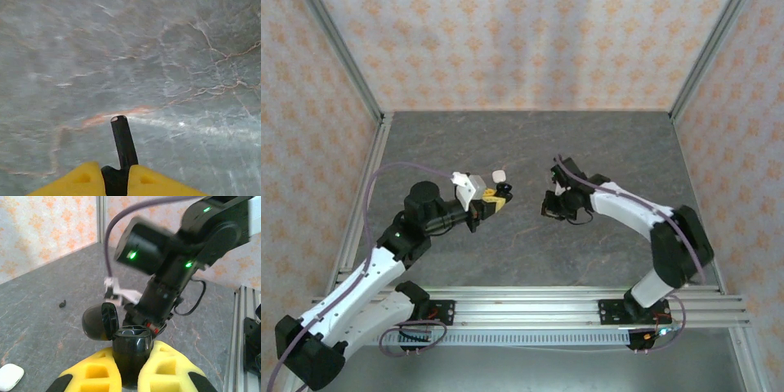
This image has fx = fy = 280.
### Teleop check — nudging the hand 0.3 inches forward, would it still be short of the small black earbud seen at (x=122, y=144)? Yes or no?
yes

